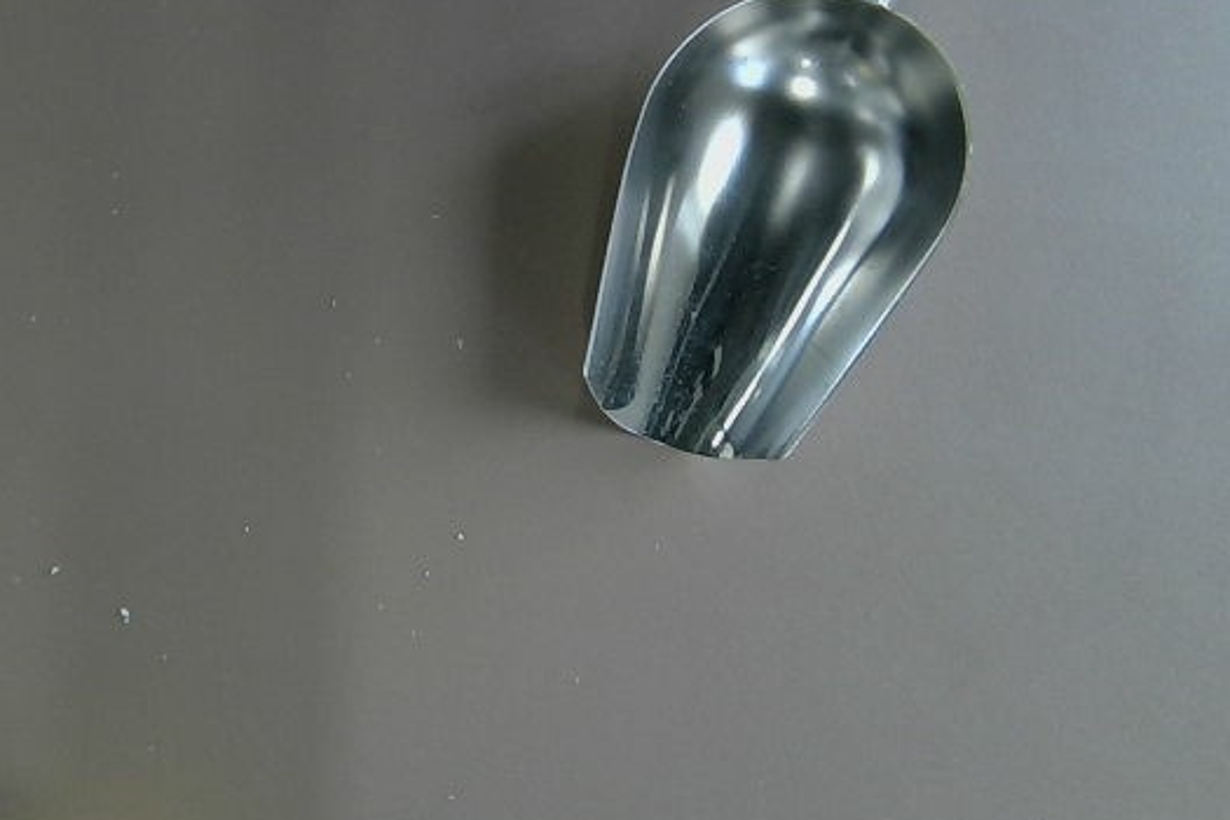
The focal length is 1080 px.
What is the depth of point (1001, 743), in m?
0.359
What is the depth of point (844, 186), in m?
0.336
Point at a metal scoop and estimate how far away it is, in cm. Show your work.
Location: (800, 148)
Opposite edges: (676, 53), (965, 134)
Apparent size = sqrt((965 - 676)^2 + (134 - 53)^2) = 300 px
Real size ≈ 8.6 cm
Depth = focal length * real size / apparent size = 1080 * 8.6 / 300 = 31.0 cm
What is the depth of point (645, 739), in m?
0.359
